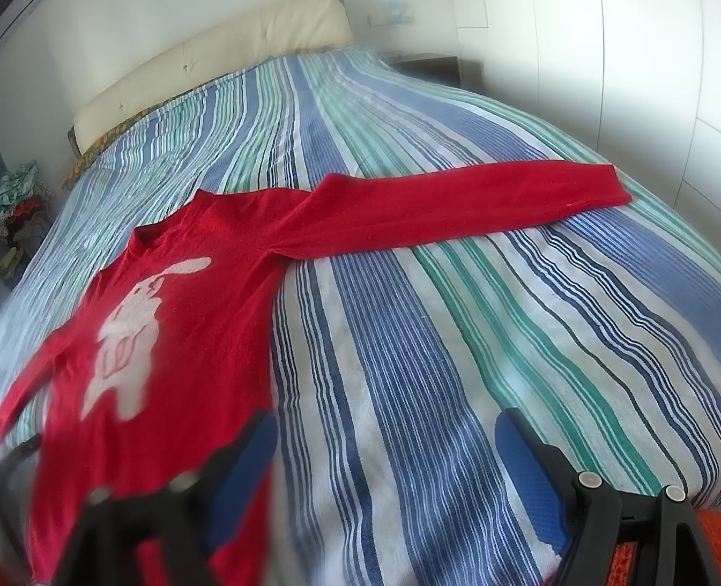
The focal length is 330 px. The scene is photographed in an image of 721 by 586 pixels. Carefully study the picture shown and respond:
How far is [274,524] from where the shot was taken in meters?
0.132

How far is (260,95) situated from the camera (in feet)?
3.492

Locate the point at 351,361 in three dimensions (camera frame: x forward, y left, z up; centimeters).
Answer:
(19.7, 0.6, -4.1)

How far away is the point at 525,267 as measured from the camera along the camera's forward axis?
21.5cm

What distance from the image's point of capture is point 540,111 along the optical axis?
1.044 meters

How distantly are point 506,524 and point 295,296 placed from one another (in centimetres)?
20.2

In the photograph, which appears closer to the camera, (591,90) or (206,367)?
(206,367)

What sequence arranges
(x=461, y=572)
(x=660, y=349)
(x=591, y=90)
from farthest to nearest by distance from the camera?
(x=591, y=90) → (x=660, y=349) → (x=461, y=572)

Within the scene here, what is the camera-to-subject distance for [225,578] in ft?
0.359

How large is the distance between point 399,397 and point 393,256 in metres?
0.121

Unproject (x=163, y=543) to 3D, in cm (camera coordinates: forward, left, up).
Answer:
(4.2, 4.1, -4.8)

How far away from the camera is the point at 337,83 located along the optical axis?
95.3cm

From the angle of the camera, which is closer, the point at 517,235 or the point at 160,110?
the point at 517,235

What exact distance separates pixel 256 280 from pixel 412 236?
0.133 metres

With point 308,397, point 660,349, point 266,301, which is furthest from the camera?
point 266,301

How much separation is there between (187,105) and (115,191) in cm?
51.7

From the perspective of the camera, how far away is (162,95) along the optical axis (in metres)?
1.173

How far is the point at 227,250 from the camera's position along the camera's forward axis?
1.037ft

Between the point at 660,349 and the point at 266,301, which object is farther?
the point at 266,301

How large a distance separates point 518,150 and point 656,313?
0.227m

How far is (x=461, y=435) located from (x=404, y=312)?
0.298 ft

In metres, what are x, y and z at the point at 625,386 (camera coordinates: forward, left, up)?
(0.116, -0.126, -0.042)

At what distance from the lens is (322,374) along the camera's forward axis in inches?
7.75
